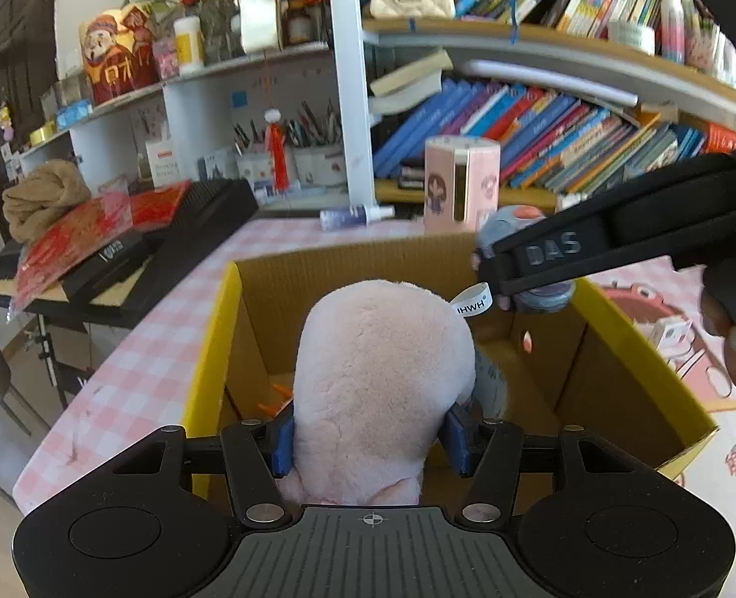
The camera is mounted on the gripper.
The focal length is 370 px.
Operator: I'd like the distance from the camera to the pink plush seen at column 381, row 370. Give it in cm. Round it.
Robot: approximately 11 cm
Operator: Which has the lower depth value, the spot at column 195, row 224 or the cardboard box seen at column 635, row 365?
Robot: the cardboard box seen at column 635, row 365
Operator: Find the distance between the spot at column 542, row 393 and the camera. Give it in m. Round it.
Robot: approximately 0.28 m
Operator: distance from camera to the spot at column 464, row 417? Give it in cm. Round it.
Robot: approximately 11 cm
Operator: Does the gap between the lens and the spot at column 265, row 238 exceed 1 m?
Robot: no
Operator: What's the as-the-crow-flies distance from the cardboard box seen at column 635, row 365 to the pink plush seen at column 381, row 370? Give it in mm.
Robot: approximately 149 mm
